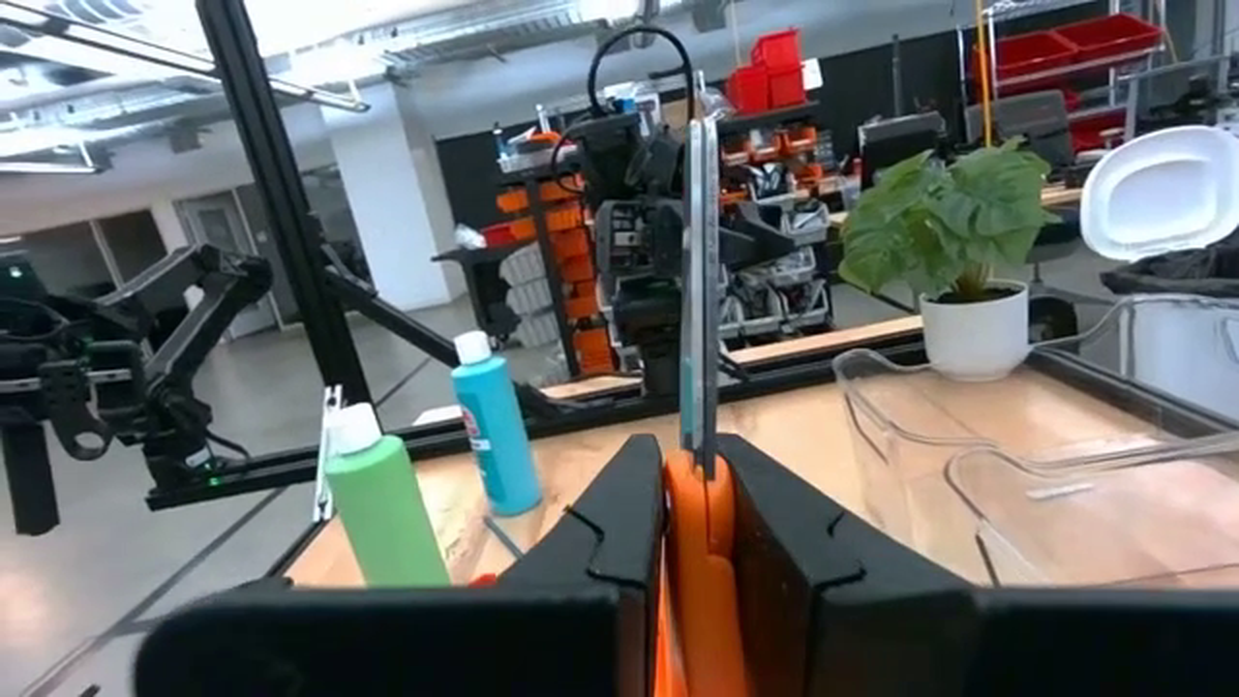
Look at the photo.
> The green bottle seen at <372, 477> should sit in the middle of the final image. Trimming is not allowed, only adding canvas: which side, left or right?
Left
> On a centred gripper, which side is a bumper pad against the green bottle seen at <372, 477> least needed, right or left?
Right
